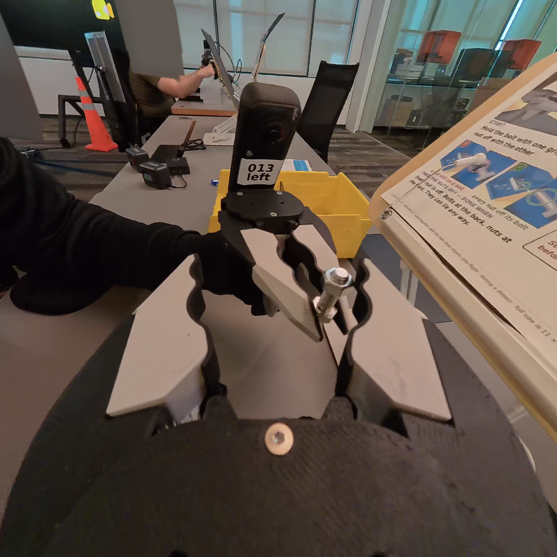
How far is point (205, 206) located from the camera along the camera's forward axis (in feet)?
2.049

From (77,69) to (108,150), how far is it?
0.811 meters

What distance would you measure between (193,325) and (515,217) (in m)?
0.235

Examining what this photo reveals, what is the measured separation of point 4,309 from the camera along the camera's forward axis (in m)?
0.337

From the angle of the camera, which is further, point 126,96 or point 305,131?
point 126,96

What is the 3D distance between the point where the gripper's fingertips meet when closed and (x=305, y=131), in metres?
1.684

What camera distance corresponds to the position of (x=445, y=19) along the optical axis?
3.737 meters

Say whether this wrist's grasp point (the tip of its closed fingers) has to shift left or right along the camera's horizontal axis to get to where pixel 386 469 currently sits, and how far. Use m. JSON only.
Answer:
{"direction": "right", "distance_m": 0.021}

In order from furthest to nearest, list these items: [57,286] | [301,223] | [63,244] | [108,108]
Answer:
[108,108] → [57,286] → [63,244] → [301,223]

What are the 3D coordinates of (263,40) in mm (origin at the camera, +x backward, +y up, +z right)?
(-1754, 1786, -114)

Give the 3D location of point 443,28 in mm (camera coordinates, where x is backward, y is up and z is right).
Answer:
(-3801, 4061, 2687)

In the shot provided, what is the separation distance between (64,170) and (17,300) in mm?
3097

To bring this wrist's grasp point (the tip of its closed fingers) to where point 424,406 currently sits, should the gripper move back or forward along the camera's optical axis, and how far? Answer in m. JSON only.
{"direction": "back", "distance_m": 0.093}

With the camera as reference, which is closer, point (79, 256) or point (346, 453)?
point (346, 453)

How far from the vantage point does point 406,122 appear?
4401 millimetres

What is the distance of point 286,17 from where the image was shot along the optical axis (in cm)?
374.1

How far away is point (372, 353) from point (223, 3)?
551.3cm

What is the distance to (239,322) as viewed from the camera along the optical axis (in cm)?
34.5

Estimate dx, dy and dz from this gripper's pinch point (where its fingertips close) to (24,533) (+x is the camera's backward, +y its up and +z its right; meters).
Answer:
(0.113, -0.058, -0.044)

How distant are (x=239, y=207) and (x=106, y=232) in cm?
24.1

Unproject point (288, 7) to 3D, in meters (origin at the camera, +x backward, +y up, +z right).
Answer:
(-3.676, 4.269, 0.162)

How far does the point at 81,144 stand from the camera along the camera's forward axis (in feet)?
10.293

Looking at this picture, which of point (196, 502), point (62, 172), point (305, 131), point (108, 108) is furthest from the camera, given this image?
point (62, 172)

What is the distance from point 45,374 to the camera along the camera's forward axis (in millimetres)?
275

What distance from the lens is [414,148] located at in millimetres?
3860

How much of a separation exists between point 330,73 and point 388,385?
6.054 feet

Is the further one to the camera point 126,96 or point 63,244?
point 126,96
